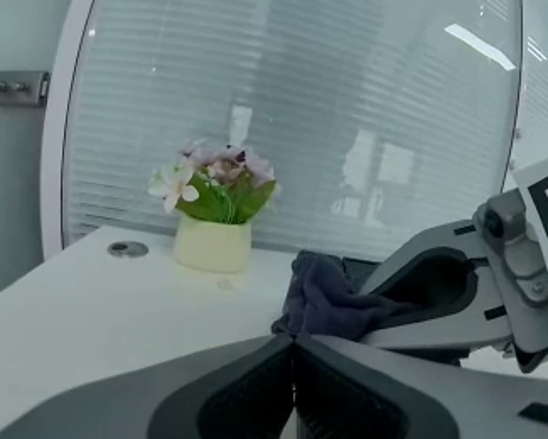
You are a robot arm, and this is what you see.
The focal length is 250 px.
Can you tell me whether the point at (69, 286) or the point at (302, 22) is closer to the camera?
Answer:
the point at (69, 286)
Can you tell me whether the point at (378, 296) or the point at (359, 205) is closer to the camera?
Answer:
the point at (378, 296)
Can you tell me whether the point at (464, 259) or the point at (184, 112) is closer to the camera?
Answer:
the point at (464, 259)
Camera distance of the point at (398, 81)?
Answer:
47.5 centimetres
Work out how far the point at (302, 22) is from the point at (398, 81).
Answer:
24.1 centimetres
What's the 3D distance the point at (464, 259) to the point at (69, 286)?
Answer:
40.6 centimetres
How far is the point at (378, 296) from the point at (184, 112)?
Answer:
45.9 centimetres
